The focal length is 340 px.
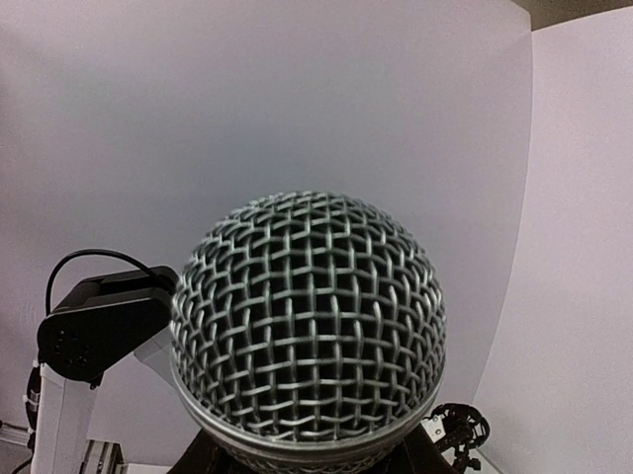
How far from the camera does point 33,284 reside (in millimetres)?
387

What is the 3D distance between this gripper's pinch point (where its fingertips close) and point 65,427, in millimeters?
319

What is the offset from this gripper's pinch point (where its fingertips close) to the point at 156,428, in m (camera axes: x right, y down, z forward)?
(-0.262, 0.276, 0.388)

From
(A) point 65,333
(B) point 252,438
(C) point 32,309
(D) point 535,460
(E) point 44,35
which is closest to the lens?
(B) point 252,438

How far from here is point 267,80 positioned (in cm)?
42.9

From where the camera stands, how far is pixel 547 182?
0.532 m

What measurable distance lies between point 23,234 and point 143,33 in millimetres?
333

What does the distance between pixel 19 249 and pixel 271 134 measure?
0.412 meters

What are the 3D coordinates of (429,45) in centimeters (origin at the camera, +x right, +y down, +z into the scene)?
(19.9, -31.8, 47.9)

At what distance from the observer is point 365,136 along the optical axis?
482 mm

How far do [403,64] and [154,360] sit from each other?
1.696 feet

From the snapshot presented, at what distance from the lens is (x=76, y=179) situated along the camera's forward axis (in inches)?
15.08

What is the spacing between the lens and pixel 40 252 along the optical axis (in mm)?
383

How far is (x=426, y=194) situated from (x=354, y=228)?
50.4 cm

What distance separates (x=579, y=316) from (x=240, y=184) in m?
0.591

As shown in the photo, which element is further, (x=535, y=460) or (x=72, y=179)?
(x=535, y=460)

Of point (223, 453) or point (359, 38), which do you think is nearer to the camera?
point (223, 453)

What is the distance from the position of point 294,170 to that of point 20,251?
428mm

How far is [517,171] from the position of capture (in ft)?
1.896

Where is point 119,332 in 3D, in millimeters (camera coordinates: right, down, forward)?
(-149, 74, 230)

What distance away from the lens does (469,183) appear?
1.799ft

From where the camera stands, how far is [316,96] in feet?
1.481

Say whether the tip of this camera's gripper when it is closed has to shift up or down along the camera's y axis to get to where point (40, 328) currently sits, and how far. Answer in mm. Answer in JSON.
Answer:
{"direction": "down", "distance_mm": 22}

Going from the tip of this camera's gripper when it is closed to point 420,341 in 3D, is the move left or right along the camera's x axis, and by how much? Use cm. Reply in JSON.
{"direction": "right", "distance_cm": 2.2}

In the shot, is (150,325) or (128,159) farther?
(128,159)

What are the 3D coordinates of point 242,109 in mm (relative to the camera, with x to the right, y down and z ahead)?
(-90, -173, 429)

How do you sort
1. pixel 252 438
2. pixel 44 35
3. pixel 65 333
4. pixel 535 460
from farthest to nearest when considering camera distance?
pixel 535 460
pixel 44 35
pixel 65 333
pixel 252 438
